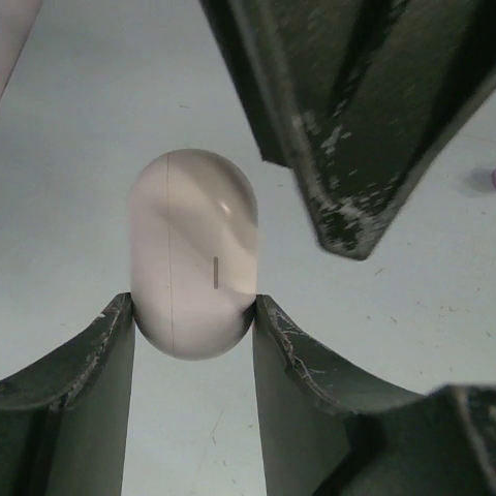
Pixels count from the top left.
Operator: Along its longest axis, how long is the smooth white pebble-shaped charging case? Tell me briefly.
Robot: Roughly 0.063 metres.
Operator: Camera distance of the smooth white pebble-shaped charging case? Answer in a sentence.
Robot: It's about 0.123 metres away.
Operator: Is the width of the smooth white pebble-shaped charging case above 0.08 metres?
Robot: no
